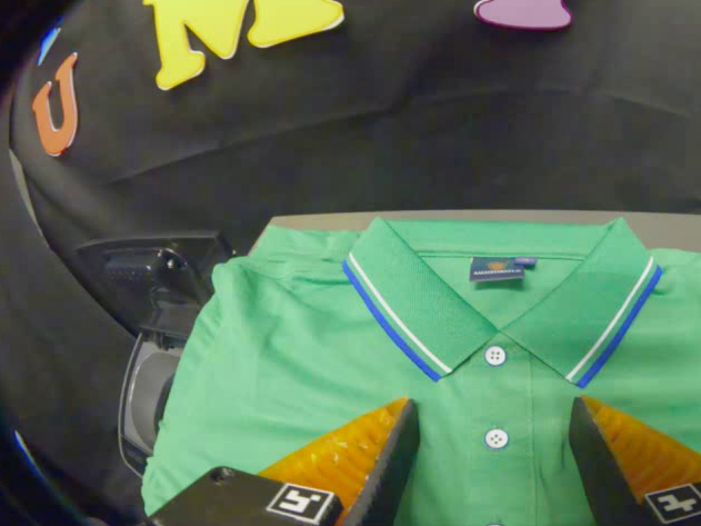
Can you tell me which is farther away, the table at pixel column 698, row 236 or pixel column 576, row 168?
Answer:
pixel column 576, row 168
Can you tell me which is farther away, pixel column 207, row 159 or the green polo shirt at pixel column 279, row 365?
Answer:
pixel column 207, row 159
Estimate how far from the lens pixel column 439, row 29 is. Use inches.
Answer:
16.0 inches
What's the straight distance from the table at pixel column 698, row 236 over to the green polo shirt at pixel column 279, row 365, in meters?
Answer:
0.270 meters
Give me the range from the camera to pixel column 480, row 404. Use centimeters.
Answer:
12.6 centimeters
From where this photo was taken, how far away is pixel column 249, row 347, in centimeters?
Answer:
18.3 centimeters
